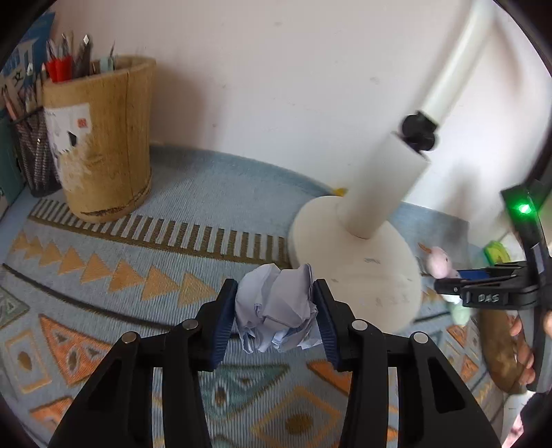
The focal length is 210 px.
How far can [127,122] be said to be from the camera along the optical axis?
3.97 inches

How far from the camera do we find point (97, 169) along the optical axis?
10.7 cm

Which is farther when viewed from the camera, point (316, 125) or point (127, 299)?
point (316, 125)

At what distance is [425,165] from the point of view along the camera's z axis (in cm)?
14.1

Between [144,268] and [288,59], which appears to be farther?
[288,59]

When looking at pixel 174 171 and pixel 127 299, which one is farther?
pixel 174 171

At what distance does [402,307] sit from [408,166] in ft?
0.390

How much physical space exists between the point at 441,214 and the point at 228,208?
0.373 m

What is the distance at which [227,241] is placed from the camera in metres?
0.158

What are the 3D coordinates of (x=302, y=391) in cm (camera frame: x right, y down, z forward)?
(1.7, 9.8, 10.1)

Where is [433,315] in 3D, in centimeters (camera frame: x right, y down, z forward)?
(17.6, 9.4, 17.1)

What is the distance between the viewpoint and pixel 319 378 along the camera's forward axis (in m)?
0.109

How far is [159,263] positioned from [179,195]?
0.224ft

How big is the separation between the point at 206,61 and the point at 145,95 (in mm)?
82

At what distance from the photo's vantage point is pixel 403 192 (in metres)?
0.163

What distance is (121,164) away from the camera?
12.0 centimetres

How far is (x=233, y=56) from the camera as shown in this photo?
0.142 metres
